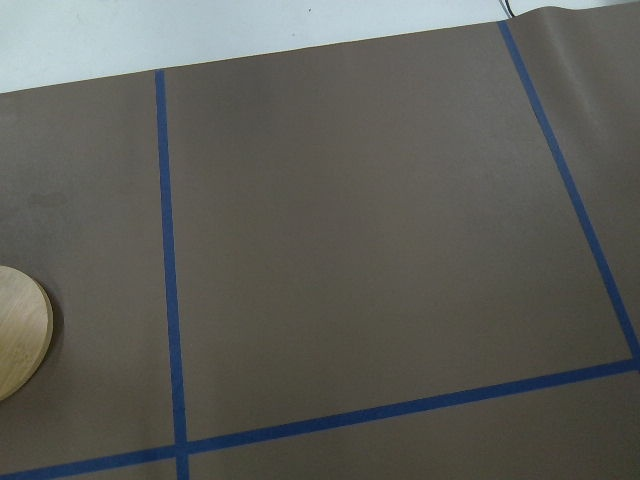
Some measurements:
Measured in 3D, the distance from the point at [569, 255] to the point at [298, 159] is 290 mm.
The point at [17, 102] is at a depth of 512 mm.
Relative to the camera, the point at [298, 159] sits at a depth of 493 mm.
From the viewpoint of this photo, the point at [149, 116] is 508 mm away.
Along the camera's viewing axis, the point at [569, 255] is 461 mm out.
The camera depth at the point at [245, 121] is 508 mm.
Of the two, the point at [214, 354] and the point at [364, 135], the farther is the point at [364, 135].
Going straight from the point at [364, 135] to the point at [149, 116] covers 236 mm.
